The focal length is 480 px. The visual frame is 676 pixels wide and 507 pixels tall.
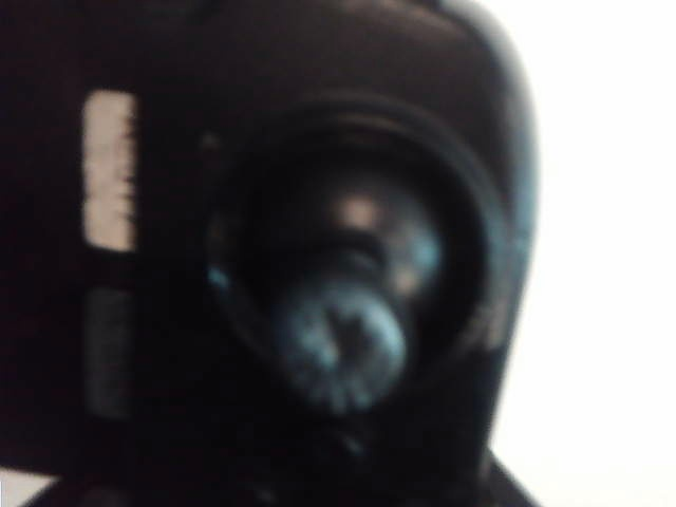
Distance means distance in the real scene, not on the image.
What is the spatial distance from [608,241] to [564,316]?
0.017 meters

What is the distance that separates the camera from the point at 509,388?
0.104m

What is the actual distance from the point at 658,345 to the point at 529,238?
0.121 ft

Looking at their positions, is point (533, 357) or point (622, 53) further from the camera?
point (533, 357)

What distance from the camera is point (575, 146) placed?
86 millimetres

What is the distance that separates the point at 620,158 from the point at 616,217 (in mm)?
11

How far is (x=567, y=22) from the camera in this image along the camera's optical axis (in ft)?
0.260

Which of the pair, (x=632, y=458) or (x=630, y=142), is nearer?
(x=630, y=142)

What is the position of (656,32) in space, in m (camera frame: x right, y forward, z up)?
(0.051, 0.079, 0.036)

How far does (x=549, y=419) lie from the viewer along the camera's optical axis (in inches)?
4.18

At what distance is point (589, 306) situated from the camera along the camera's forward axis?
96 mm

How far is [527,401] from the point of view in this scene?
10.5cm

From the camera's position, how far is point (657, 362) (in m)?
0.100

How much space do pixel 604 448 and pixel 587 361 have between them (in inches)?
0.93

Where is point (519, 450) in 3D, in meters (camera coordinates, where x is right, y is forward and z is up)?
(0.040, 0.110, -0.045)

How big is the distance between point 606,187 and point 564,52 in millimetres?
25

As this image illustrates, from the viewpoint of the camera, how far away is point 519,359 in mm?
101

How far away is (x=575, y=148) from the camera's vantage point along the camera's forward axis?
0.282ft

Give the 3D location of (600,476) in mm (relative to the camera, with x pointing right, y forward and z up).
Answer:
(59, 111, -52)

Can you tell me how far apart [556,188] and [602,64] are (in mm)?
22

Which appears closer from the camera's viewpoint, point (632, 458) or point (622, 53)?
point (622, 53)
